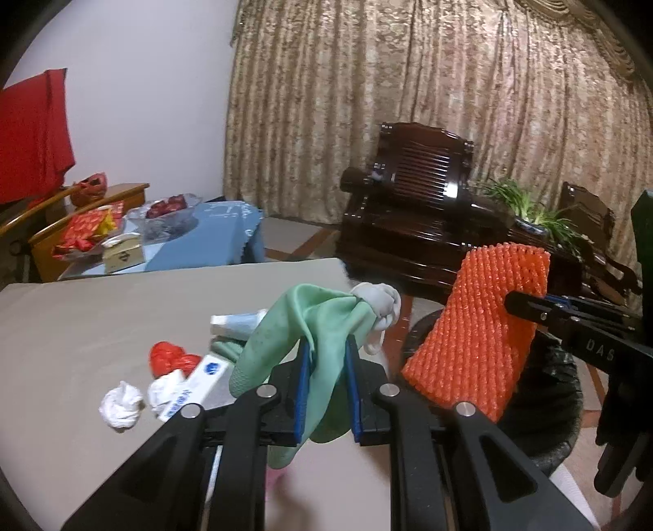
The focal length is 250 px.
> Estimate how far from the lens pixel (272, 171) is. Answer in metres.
About 2.134 metres from the camera.
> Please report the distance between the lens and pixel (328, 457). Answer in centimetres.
It's 21.7 centimetres away.
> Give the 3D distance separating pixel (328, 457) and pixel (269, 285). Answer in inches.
Approximately 13.3 inches.
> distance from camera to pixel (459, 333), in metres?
The depth is 0.170 metres.
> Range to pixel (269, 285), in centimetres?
Maybe 48.3 centimetres.
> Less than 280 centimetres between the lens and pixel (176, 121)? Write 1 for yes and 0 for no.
1
